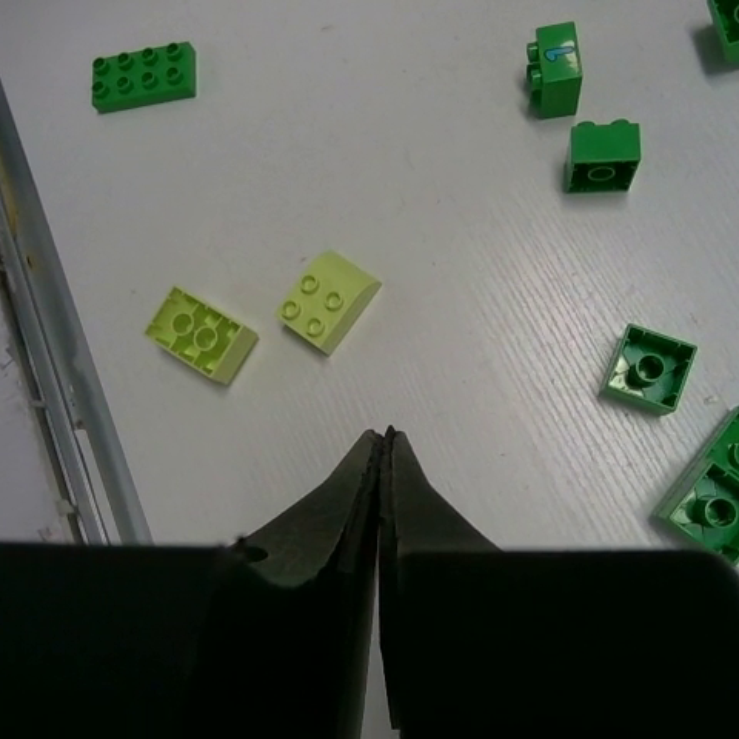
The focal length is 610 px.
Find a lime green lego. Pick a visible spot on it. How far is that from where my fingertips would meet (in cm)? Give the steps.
Where the fingertips would meet: pixel (384, 446), depth ≈ 14.9 cm
Lime green lego: pixel (333, 293), depth ≈ 30.3 cm
Forward = object depth - fingertip depth = 30.3 - 14.9 = 15.4 cm
Right of the fingertips ≈ -3.2 cm
Down from the fingertips ≈ -5.9 cm
Straight-line distance = √(forward² + right² + down²) = √(15.4² + (-3.2)² + (-5.9)²) = 16.8 cm
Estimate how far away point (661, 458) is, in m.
0.284
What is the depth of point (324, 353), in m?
0.320
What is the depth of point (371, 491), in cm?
10.5
